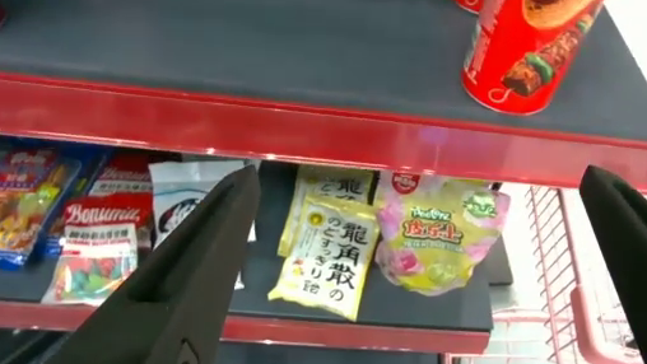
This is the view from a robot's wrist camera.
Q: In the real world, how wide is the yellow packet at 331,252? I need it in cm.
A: Maybe 11.7 centimeters.
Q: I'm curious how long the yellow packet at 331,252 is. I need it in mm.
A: It measures roughly 179 millimeters.
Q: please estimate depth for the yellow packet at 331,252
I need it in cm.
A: It's 64.1 centimeters away.
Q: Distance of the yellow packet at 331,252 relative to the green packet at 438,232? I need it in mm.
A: I get 178 millimeters.
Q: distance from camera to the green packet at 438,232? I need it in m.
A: Its depth is about 0.561 meters.
